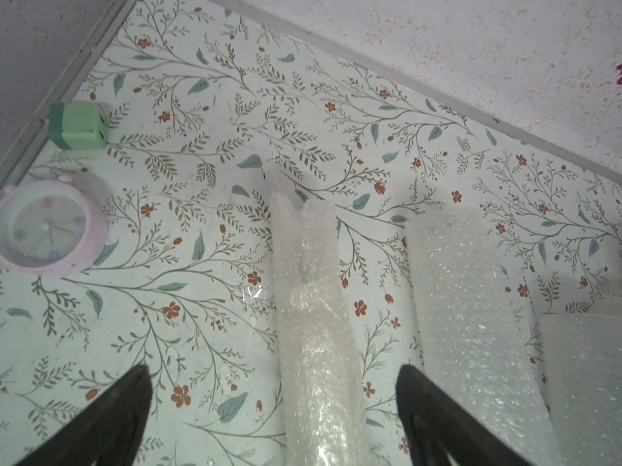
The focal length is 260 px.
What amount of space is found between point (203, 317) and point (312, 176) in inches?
7.85

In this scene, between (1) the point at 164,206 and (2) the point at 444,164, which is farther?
(2) the point at 444,164

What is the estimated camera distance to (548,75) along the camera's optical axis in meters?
0.414

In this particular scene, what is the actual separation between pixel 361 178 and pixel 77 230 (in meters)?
0.321

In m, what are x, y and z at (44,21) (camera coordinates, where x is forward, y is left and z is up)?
(0.274, 0.324, 0.243)

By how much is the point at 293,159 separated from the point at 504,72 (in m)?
0.339

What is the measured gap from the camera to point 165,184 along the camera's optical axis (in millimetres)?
275

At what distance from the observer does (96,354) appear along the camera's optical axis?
0.727 ft

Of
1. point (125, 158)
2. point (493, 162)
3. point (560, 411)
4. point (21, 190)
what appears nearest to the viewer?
point (21, 190)

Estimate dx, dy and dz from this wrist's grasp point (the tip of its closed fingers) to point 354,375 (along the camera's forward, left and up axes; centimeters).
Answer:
(14.7, -5.0, -7.0)

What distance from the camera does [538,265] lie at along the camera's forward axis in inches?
15.59

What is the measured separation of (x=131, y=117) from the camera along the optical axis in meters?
0.282

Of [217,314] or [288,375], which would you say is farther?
[217,314]

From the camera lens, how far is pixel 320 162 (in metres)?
0.339

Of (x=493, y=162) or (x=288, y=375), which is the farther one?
(x=493, y=162)

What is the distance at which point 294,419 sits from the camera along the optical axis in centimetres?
22.1

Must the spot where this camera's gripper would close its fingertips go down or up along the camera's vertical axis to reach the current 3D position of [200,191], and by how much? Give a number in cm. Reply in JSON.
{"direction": "up", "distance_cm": 9.5}

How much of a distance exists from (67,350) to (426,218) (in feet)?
1.274

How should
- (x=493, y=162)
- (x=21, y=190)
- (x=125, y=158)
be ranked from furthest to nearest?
(x=493, y=162)
(x=125, y=158)
(x=21, y=190)

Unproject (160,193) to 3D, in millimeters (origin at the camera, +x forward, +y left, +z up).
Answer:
(272, 169, 41)

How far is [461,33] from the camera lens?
37.6 centimetres

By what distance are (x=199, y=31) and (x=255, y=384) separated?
41.8cm

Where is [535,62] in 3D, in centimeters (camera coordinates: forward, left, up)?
(39.9, -30.2, 21.9)

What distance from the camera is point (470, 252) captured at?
0.290 metres

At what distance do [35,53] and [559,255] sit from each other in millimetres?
728

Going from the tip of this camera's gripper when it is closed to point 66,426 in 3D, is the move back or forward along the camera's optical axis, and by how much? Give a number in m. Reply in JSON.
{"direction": "back", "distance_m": 0.036}

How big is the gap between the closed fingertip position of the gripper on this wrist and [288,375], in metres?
0.153
